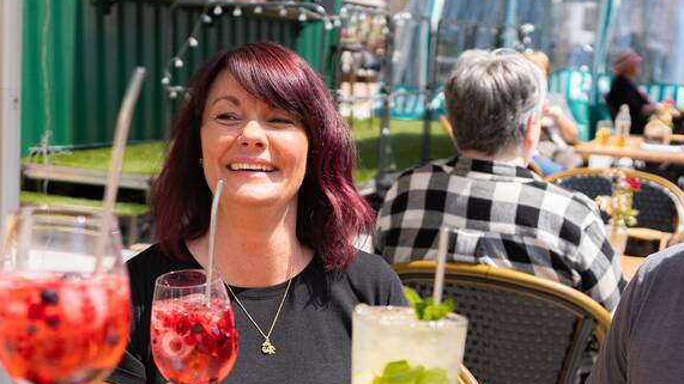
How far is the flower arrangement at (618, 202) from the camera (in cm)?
350.0
